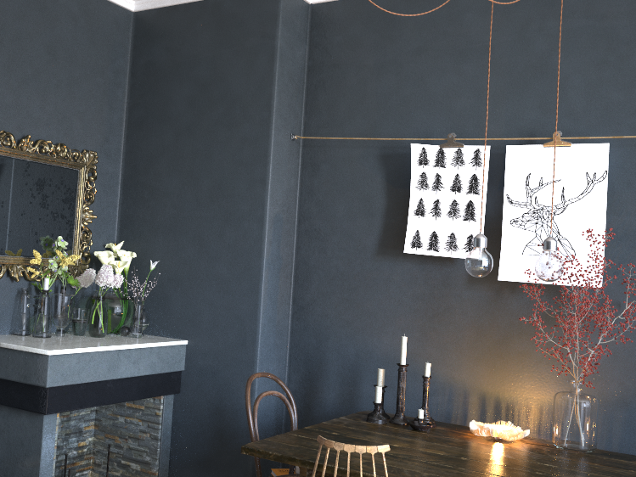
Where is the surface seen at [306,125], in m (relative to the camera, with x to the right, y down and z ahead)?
(-0.06, -0.65, 4.31)

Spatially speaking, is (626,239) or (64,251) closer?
(626,239)

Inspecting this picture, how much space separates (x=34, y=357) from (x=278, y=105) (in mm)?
1808

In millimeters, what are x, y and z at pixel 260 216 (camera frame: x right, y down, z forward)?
(-313, -117, 4060)

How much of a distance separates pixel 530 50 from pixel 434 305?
134cm

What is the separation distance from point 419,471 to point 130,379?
1.79 metres

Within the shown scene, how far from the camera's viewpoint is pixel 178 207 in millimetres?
4343

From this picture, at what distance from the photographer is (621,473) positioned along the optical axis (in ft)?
9.56

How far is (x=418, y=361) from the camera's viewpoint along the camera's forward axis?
3885 mm

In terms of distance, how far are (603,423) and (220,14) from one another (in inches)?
115

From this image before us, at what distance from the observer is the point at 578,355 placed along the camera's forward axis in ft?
11.5

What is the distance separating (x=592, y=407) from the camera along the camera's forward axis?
3191mm

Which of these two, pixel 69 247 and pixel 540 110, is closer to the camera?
pixel 540 110

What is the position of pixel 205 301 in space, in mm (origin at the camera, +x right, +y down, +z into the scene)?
(-629, 355, 4200)

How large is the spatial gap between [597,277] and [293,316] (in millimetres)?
1703

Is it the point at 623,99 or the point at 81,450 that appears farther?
the point at 81,450

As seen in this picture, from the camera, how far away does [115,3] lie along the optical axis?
4.49m

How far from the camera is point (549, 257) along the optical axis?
2.94 m

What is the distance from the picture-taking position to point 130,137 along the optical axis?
180 inches

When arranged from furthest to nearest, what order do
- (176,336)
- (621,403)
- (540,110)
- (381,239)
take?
(176,336) → (381,239) → (540,110) → (621,403)

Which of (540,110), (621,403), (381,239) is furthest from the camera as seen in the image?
(381,239)

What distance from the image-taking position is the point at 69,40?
4191mm

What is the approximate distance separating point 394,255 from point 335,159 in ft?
2.13
